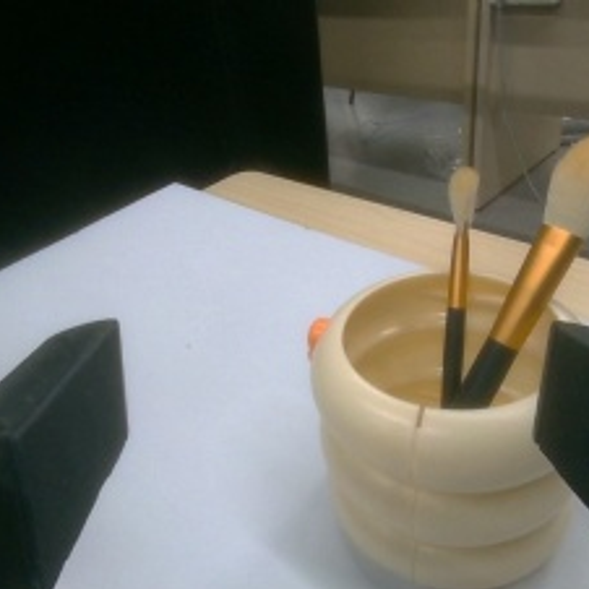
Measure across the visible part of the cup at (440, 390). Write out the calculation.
Physical size ≈ 12.4 cm
Edge pixels: (440, 274), (440, 587)
Size in the image = 587 - 274 = 313 px
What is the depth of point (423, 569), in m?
0.215
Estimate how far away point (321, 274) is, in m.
0.428
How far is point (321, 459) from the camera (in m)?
0.290
